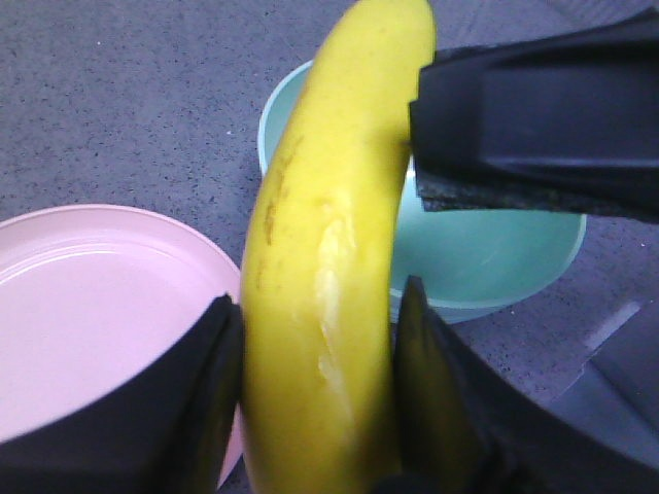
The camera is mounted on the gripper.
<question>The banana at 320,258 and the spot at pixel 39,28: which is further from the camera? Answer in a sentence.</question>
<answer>The spot at pixel 39,28 is the more distant one.</answer>
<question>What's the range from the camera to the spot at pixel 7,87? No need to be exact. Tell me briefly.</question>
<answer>About 39 cm.</answer>
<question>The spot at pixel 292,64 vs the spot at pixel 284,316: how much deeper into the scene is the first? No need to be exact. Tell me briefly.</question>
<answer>Close to 37 cm.</answer>
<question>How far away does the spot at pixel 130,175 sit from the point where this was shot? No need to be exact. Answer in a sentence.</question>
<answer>That's 37 cm.</answer>
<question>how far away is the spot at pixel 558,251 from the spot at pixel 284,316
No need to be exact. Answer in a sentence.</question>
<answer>I get 22 cm.</answer>
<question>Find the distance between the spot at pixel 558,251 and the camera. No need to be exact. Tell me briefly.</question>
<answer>Roughly 28 cm from the viewpoint.</answer>
